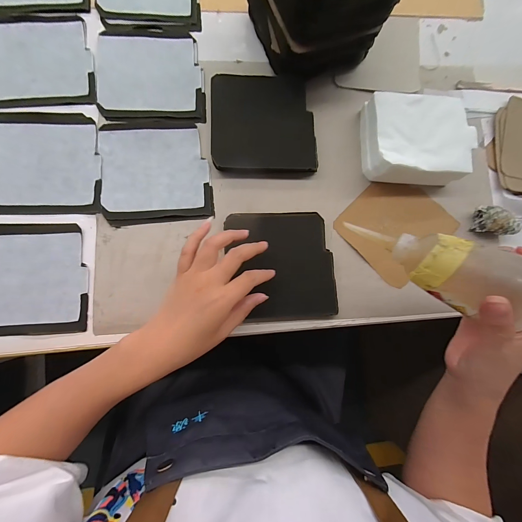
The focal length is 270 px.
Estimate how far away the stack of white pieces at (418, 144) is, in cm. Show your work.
Endpoints: (359, 139), (477, 139)
Actual size: about 15.8 cm
Size in the image = 477 - 359 = 118 px
Distance = focal length * actual size / size in the image = 270 * 15.8 / 118 = 36.2 cm
